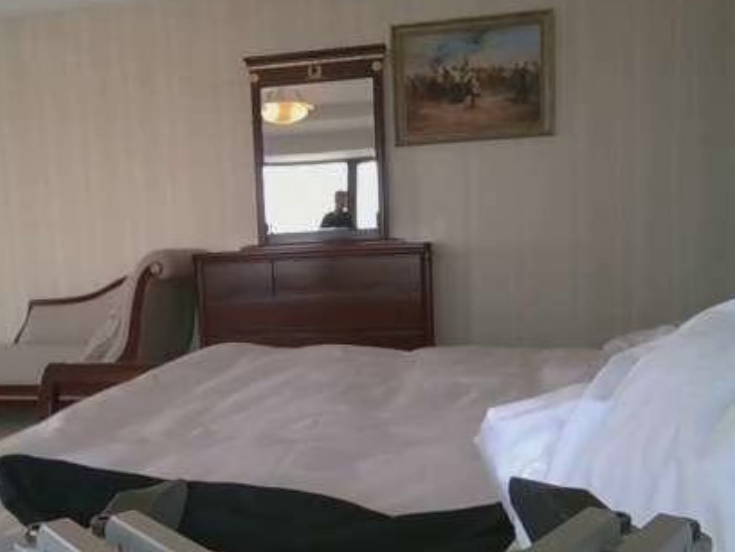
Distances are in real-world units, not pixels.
The direct distance between the spot at pixel (582, 114) and the spot at pixel (227, 64) works out to 1.87 meters.
From where the picture was taken, the spot at pixel (426, 345) is about 3.36 meters away.
In this photo, of the spot at pixel (51, 486) and the spot at pixel (417, 217), the more distant one is the spot at pixel (417, 217).
